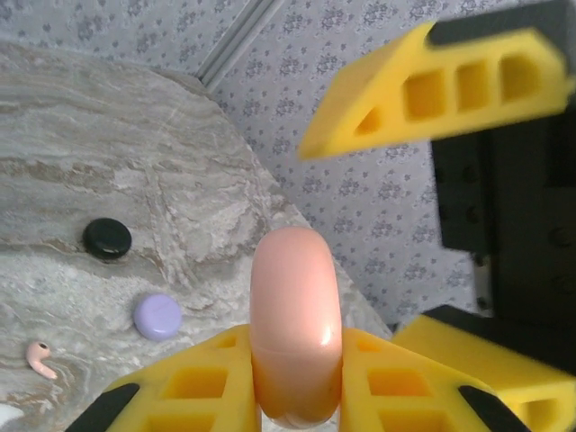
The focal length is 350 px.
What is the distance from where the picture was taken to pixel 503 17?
8.0cm

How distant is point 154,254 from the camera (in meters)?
0.42

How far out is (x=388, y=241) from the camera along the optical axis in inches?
30.28

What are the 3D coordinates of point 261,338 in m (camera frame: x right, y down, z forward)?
(-0.006, 0.025, 0.071)

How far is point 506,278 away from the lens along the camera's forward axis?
0.436 ft

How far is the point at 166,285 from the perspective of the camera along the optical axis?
1.345 feet

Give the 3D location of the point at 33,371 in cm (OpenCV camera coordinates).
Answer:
(-20.3, 12.1, 27.4)

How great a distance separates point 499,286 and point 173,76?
735 mm

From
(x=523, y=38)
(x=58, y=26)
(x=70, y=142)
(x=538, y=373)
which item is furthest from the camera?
(x=58, y=26)

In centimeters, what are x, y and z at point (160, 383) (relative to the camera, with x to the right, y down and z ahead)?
(-2.4, 3.0, 6.2)

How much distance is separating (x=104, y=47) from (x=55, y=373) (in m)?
0.54

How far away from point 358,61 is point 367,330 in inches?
25.36

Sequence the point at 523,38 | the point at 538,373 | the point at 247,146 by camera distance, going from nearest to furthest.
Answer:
the point at 523,38
the point at 538,373
the point at 247,146

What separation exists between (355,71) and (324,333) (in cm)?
6.4

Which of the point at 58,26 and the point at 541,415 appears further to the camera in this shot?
the point at 58,26

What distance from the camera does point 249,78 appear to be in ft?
2.68

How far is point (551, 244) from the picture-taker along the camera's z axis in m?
0.11

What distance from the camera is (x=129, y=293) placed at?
1.215 ft

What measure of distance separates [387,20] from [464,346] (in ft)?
2.32

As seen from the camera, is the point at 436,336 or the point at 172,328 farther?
the point at 172,328

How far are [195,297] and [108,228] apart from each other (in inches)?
5.08

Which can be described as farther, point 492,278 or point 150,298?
point 150,298

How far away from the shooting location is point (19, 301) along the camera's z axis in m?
0.29
